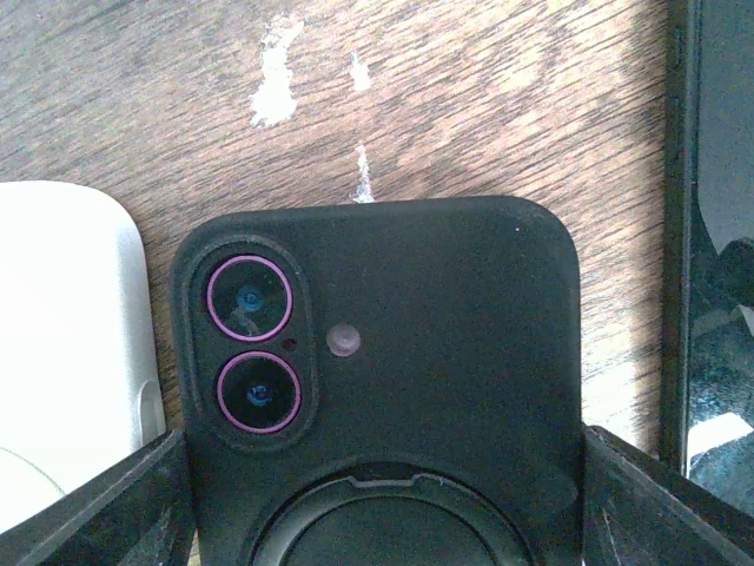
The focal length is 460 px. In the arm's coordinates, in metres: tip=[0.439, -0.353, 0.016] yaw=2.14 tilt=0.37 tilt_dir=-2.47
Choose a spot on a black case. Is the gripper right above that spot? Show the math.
Black case: at (456, 394)
Where the gripper would land: (384, 455)
Offset right in the image ≈ 0.013 m
Offset up in the image ≈ 0.017 m
Image right, in the arm's axes = (cos(yaw), sin(yaw)) = (cos(2.14), sin(2.14)) = (-0.539, 0.842)
Image up, in the arm's axes = (-sin(yaw), cos(yaw)) = (-0.842, -0.539)
Move = offset right × image right + offset up × image up = 0.013 × (-0.539, 0.842) + 0.017 × (-0.842, -0.539) = (-0.021, 0.002) m
Target = tip + move = (0.439, -0.353) + (-0.021, 0.002) = (0.418, -0.351) m
Length of the move = √((-0.021)² + 0.002²) = 0.021 m
Lined up (within 0.02 m)? 0.021 ≥ 0.02, so no
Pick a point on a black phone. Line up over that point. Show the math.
Black phone: at (708, 339)
Where the gripper would land: (384, 455)
Offset right in the image ≈ 0.061 m
Offset up in the image ≈ 0.025 m
Image right, in the arm's axes = (cos(yaw), sin(yaw)) = (cos(2.14), sin(2.14)) = (-0.539, 0.842)
Image up, in the arm's axes = (-sin(yaw), cos(yaw)) = (-0.842, -0.539)
Move = offset right × image right + offset up × image up = 0.061 × (-0.539, 0.842) + 0.025 × (-0.842, -0.539) = (-0.054, 0.038) m
Target = tip + move = (0.439, -0.353) + (-0.054, 0.038) = (0.385, -0.315) m
Length of the move = √((-0.054)² + 0.038²) = 0.066 m
Lined up already (within 0.02 m)? 0.066 ≥ 0.02, so no
